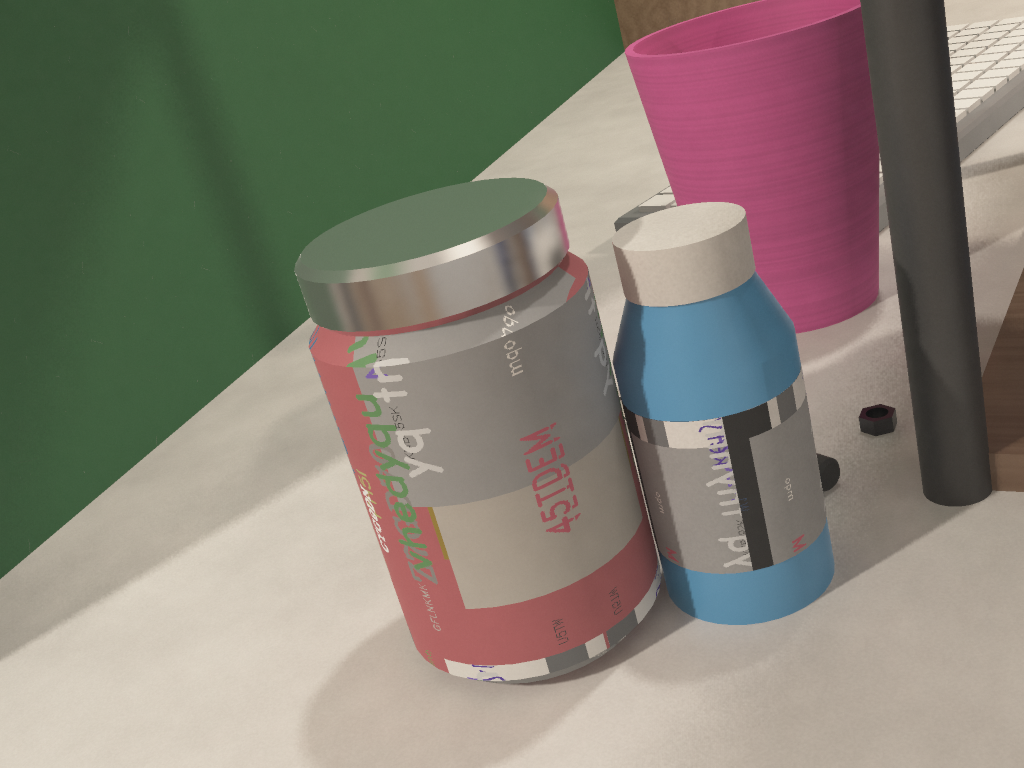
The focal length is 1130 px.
the jar at (484,427) range from camera - 23.6 cm
the spot at pixel (494,655) range from camera - 26.1 cm
the bottle at (719,419) range from camera - 24.6 cm
the cup at (776,141) range from camera - 37.4 cm
the nut at (878,420) range from camera - 33.0 cm
the spot at pixel (780,38) range from camera - 35.7 cm
depth at the spot at pixel (900,666) - 24.3 cm
